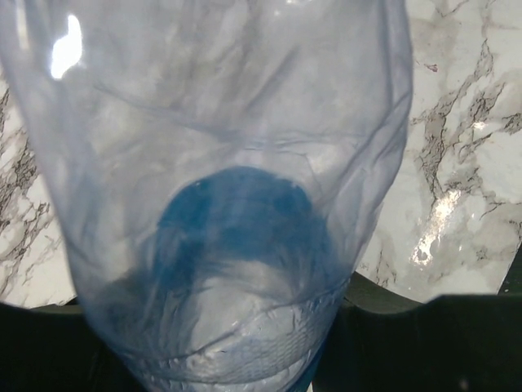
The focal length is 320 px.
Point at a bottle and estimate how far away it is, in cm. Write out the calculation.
Pixel: (218, 140)
Endpoints: (51, 195), (383, 195)
Size in the image = 383 − 51 = 332 px
Real size ≈ 28.8 cm
Depth = focal length × real size / size in the image = 320 × 28.8 / 332 = 27.8 cm
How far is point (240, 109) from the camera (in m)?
0.262
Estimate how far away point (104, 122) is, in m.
0.279
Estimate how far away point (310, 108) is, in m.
0.255
